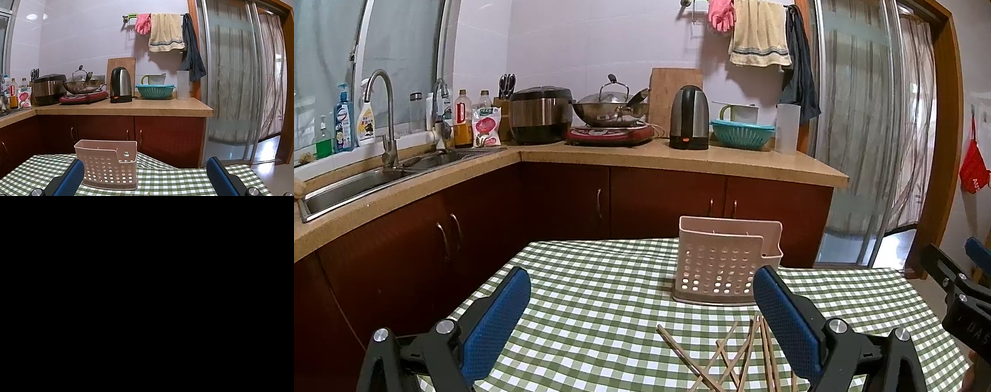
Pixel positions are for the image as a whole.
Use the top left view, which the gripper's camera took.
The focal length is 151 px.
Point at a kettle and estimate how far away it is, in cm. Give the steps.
Pixel: (121, 85)
Opposite edges: (110, 84), (131, 84)
Apparent span = 131 - 110 = 21 px
True span ≈ 13.8 cm
Distance from the camera = focal length * true span / apparent span = 151 * 13.8 / 21 = 99.2 cm
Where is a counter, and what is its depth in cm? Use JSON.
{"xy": [124, 107], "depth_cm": 78.7}
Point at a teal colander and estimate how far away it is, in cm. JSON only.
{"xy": [155, 91], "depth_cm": 102.8}
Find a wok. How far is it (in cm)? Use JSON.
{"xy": [81, 84], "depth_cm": 96.9}
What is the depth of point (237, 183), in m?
0.074
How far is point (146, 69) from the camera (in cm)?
126.8
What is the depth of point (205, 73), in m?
1.161
